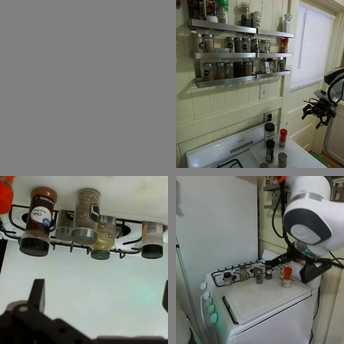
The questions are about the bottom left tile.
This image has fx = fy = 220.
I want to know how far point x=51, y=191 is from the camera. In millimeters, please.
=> 385 millimeters, roughly.
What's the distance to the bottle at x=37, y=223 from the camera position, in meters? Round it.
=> 0.36 meters.
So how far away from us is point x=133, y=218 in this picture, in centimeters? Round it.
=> About 47 centimeters from the camera.
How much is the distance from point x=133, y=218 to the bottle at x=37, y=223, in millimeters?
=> Best guess: 208 millimeters.
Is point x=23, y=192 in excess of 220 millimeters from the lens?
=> Yes.
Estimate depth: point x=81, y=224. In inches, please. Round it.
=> 14 inches.
